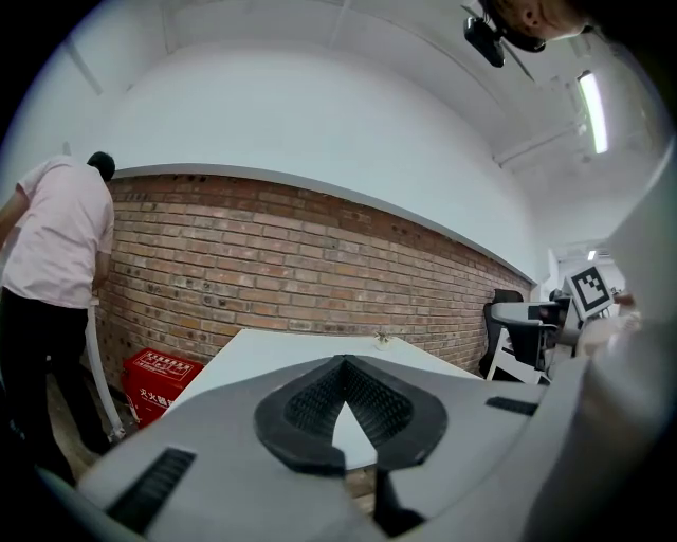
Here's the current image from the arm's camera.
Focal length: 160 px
How far is the spot at pixel 280,285 from where the picture was taken?
Answer: 0.695m
the spot at pixel 403,279 vs the spot at pixel 289,182, which is further away
Answer: the spot at pixel 403,279
How far does the camera sit from the spot at pixel 342,199?
Answer: 0.799m
Give the depth of the spot at pixel 214,182 relative to the camera.
Answer: 0.614m
Which is more close to camera, the spot at pixel 243,326 or the spot at pixel 458,187?
Answer: the spot at pixel 243,326
The spot at pixel 289,182 from the spot at pixel 403,279, distance?
Answer: 0.785m
